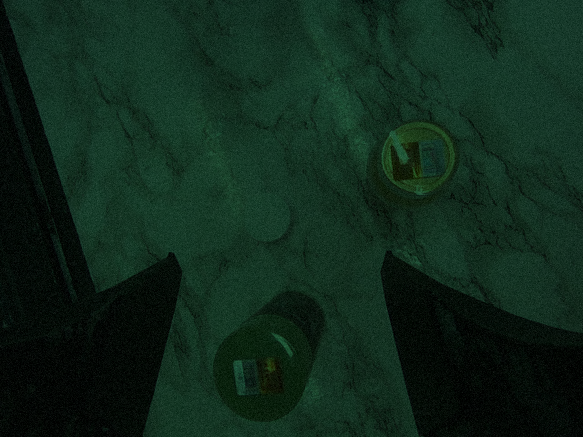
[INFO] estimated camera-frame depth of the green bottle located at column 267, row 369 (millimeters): 180
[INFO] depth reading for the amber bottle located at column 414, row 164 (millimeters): 179
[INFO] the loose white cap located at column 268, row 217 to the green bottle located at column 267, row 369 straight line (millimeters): 126
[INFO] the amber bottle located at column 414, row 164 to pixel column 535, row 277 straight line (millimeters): 152
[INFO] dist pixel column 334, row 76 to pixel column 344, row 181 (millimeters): 84
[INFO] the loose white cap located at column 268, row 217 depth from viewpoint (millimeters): 279
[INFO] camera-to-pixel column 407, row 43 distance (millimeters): 272
